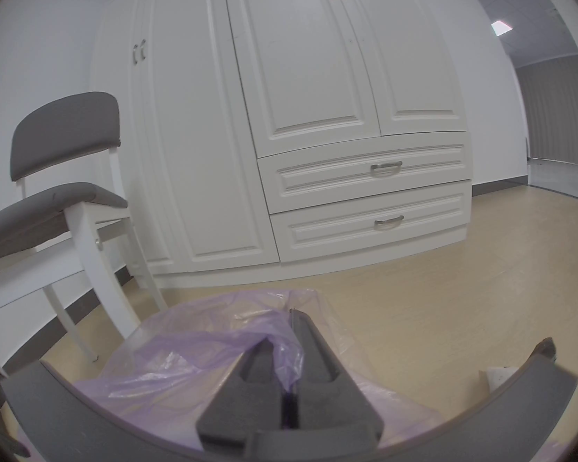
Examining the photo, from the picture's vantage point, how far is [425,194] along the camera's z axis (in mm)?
531

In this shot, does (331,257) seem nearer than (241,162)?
No

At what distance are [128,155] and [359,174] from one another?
2.881 feet

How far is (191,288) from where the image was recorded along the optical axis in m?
0.727

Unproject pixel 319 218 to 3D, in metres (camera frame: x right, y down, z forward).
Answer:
(0.099, -0.041, 0.583)

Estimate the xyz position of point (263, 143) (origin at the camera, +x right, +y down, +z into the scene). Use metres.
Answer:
(-0.079, -0.266, 0.511)

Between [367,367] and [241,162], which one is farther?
[241,162]

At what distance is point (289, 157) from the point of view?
0.517 m

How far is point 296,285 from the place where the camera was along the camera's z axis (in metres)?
0.642

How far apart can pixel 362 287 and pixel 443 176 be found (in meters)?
0.485

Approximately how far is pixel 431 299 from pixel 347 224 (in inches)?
13.50

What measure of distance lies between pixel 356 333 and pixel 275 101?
67.9cm

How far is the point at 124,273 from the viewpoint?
2.769ft

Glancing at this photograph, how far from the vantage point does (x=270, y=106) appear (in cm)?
47.3

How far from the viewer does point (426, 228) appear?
57.4cm

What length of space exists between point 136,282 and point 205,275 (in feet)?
1.900

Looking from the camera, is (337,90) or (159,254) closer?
(337,90)

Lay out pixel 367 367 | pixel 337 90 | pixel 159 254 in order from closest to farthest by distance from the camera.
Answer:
pixel 367 367 → pixel 337 90 → pixel 159 254

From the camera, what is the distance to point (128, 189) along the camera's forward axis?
22.97 inches

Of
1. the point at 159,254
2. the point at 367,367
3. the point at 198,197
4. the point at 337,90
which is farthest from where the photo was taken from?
the point at 159,254

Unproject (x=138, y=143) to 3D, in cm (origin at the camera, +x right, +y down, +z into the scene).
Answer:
(-58.3, -33.2, 51.9)

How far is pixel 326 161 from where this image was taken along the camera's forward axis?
0.515m

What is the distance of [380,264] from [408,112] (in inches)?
21.35
